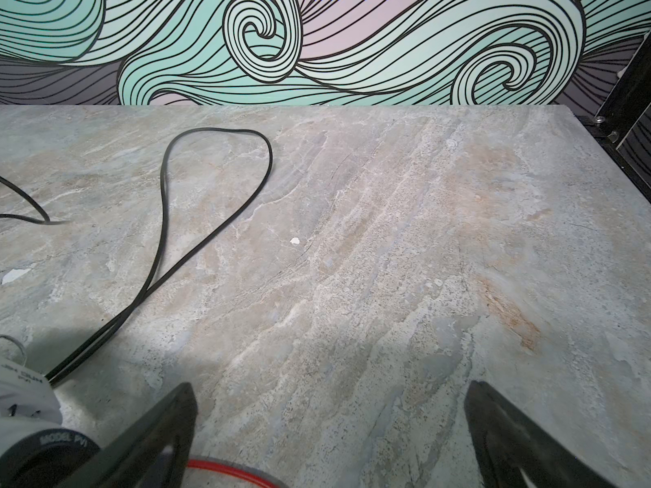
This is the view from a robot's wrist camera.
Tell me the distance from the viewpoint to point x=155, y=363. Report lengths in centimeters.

Depth: 18.9 cm.

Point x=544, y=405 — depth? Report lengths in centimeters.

I'd say 15.5 cm.

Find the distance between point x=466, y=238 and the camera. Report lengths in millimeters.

About 234 mm from the camera.

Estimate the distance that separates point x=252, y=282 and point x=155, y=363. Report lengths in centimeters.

Around 8.1 cm, point to point.

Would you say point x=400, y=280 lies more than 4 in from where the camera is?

yes

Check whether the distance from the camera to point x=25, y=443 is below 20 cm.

yes

